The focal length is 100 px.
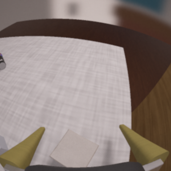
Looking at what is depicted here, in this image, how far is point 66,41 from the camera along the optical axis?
0.289 m

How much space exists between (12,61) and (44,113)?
18.5 centimetres

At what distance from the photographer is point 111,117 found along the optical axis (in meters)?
0.143

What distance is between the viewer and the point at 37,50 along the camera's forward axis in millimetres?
249

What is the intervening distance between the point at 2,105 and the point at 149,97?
533 millimetres

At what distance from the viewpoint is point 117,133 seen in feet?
0.417

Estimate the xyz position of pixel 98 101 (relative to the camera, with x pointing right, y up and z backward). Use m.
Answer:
(0.021, -0.025, -0.160)

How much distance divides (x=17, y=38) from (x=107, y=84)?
38.2cm

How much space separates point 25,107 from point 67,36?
8.324 ft

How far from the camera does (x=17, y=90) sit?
159mm

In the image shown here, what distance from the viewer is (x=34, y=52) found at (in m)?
0.241

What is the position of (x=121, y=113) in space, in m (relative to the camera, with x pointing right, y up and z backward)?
(0.056, -0.044, -0.148)

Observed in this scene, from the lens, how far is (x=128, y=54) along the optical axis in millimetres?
1966

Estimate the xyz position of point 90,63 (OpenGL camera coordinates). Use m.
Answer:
(0.011, 0.049, -0.223)

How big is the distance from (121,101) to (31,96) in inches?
6.02

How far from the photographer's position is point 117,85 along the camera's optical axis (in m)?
0.186

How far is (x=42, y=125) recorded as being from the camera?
12.6cm
